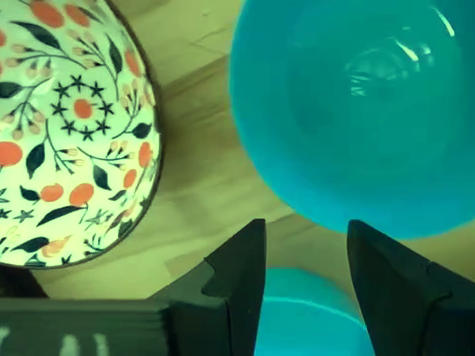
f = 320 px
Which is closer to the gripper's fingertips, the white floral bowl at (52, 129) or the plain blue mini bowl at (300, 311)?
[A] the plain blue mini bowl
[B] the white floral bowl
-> A
